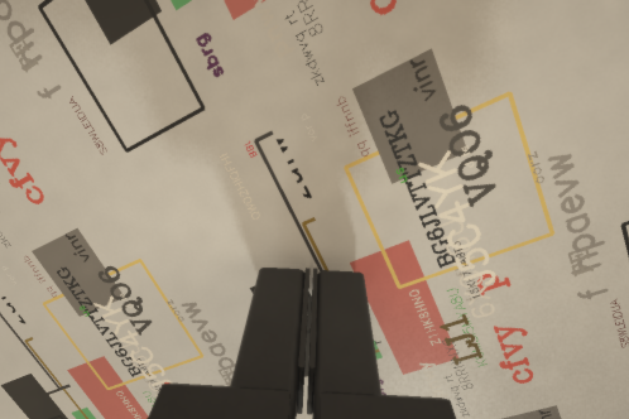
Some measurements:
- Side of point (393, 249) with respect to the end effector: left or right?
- Confirmed: right.
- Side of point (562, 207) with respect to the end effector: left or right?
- Confirmed: right.
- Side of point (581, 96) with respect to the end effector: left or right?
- Confirmed: right.
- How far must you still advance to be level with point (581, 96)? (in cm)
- Approximately 1 cm.
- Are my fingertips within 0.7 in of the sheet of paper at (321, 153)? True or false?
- False.
